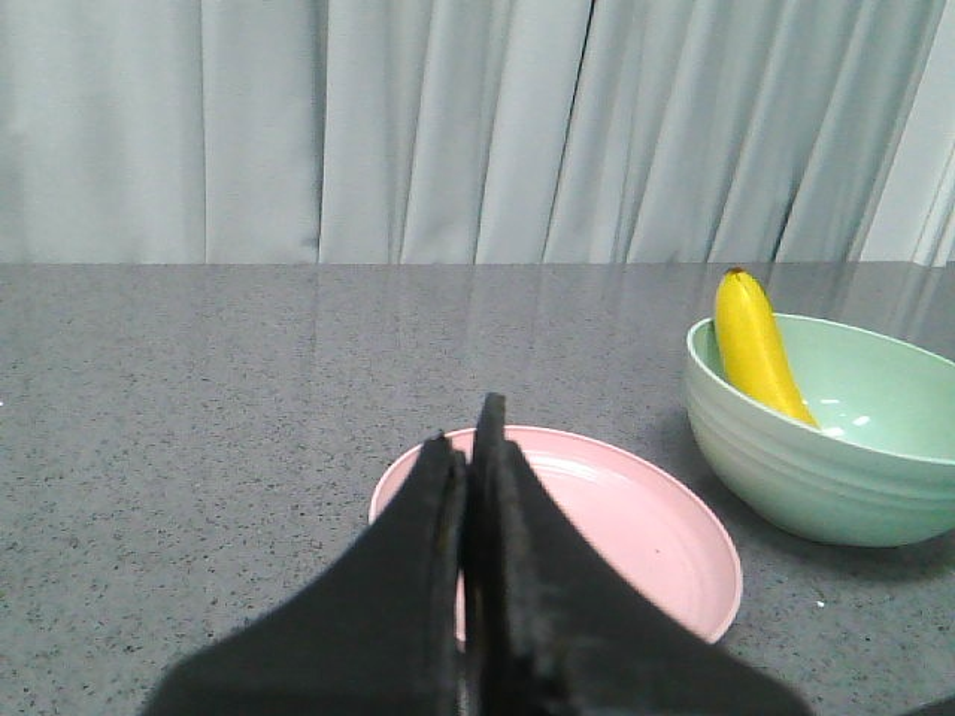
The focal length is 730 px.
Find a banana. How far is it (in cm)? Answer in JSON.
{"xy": [748, 331], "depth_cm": 49.1}
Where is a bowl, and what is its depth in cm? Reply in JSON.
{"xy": [863, 478], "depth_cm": 37.8}
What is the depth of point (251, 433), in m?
0.486
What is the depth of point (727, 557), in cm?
38.9
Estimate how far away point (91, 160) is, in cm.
69.2
